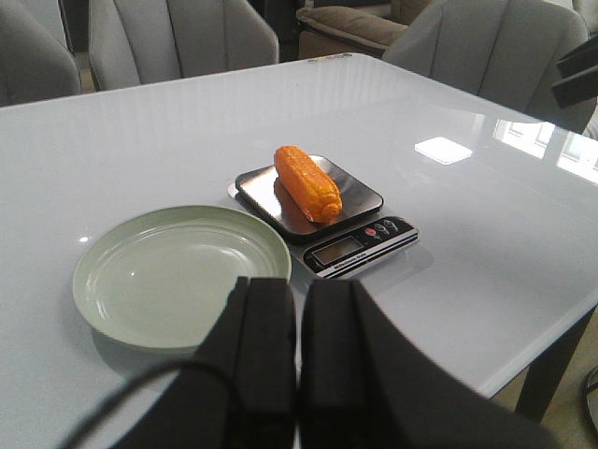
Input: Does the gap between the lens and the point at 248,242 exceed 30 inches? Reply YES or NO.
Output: NO
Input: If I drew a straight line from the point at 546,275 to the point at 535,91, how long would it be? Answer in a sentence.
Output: My estimate is 28.7 inches.
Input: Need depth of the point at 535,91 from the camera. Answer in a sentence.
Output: I'd say 42.5 inches.
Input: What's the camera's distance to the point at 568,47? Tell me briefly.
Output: About 39.6 inches from the camera.
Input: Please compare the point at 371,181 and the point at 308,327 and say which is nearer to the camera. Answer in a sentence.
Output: The point at 308,327 is the nearer one.
